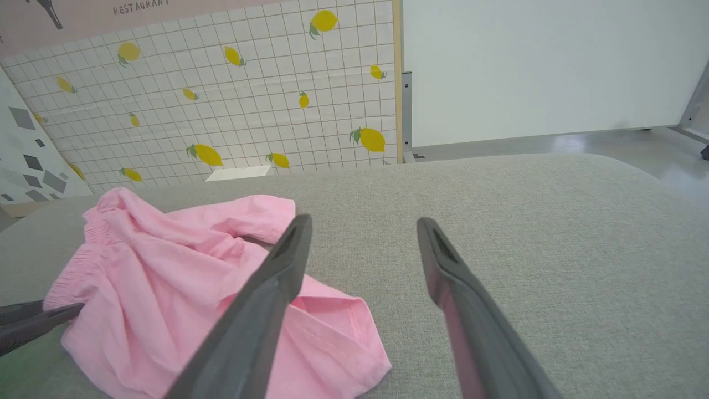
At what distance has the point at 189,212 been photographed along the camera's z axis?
337 mm

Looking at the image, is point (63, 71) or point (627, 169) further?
point (63, 71)

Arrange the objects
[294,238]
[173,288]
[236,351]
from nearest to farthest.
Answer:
1. [236,351]
2. [294,238]
3. [173,288]

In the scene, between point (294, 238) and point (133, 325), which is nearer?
point (294, 238)

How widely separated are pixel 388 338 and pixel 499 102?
1053 millimetres

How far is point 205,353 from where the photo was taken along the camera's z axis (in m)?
0.057

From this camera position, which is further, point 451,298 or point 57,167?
point 57,167

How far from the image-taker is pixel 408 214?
1.058ft

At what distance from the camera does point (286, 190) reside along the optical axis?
1.332 feet

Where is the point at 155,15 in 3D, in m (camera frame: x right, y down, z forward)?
(-0.555, -0.507, 0.732)

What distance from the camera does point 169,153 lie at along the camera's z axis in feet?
3.203

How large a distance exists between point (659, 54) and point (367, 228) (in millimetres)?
1293

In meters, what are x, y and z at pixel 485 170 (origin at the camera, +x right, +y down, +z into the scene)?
(0.189, -0.040, 0.398)

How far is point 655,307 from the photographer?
0.198 metres

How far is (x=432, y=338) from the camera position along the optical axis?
20.1 cm

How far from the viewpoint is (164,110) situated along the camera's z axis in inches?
34.81

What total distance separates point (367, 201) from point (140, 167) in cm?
106.2

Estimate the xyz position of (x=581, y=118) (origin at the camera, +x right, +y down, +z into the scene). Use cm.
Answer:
(86.5, -30.4, 102.8)

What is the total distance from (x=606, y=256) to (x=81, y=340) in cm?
46.0

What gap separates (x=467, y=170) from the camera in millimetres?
404

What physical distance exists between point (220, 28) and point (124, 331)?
0.814 m

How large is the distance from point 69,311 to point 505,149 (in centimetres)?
126.3

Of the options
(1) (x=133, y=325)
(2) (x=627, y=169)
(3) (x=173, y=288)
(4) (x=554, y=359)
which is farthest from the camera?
(2) (x=627, y=169)
